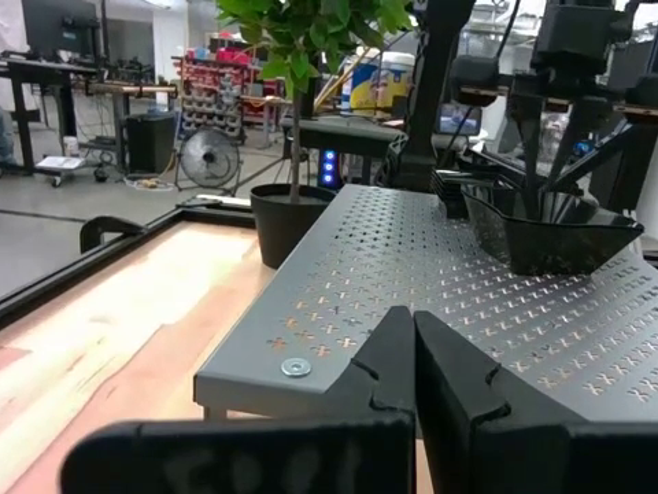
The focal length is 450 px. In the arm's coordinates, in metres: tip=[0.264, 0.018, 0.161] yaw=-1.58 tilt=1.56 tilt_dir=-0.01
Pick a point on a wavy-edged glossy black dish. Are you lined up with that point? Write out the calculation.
Wavy-edged glossy black dish: pixel (562, 244)
Going straight down, the gripper lands at: (399, 433)
Gap right in the image ≈ 0.101 m
Gap up in the image ≈ 0.147 m
Image right, in the arm's axes = (cos(yaw), sin(yaw)) = (cos(-1.58), sin(-1.58)) = (-0.009, -1.000)
Image up, in the arm's axes = (-sin(yaw), cos(yaw)) = (1.000, -0.009)
Move = gap right · image right + gap up · image up = 0.101 · (-0.009, -1.000) + 0.147 · (1.000, -0.009) = (0.146, -0.102) m
New position = tip + move = (0.264, 0.018) + (0.146, -0.102) = (0.410, -0.084) m
Length of the move = √(0.146² + (-0.102)²) = 0.178 m
Lined up (within 0.02 m)? 0.178 ≥ 0.02, so no
